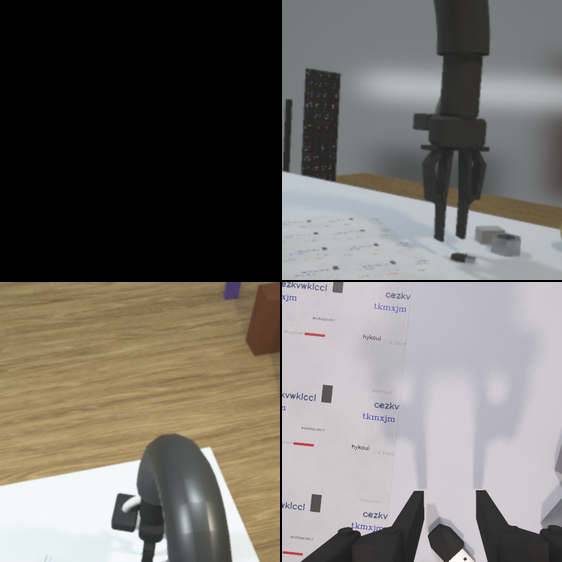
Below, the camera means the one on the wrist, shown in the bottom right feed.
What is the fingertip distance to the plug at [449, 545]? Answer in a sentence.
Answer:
The separation between the fingertips and the plug at [449, 545] measures 30 mm.
